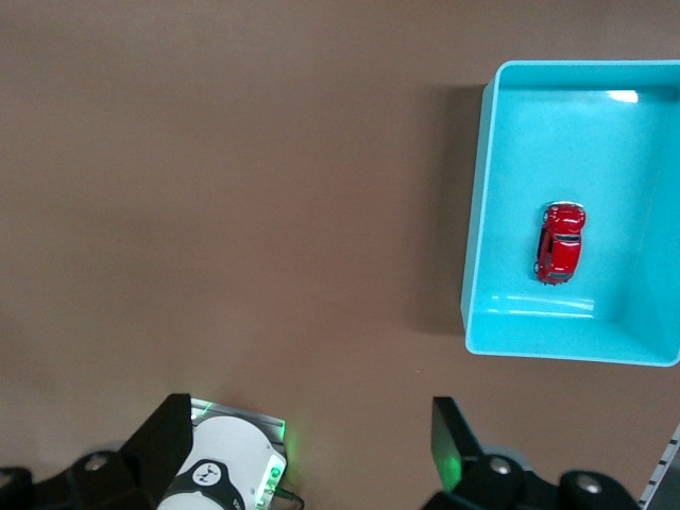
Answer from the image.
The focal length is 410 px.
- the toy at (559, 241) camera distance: 50 centimeters
